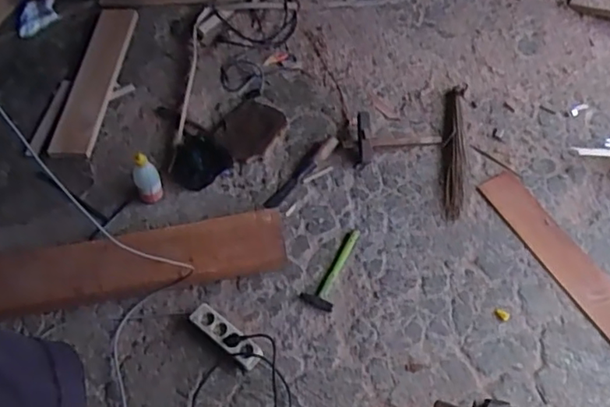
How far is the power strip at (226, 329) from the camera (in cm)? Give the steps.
Edges: (196, 308), (257, 363)
Physical size ≈ 20.2 cm
Size in the image = √((257 − 196)² + (363 − 308)²) = 82 px
Focal length ≈ 590 px
Depth = focal length × physical size / size in the image = 590 × 20.2 / 82 = 145.3 cm
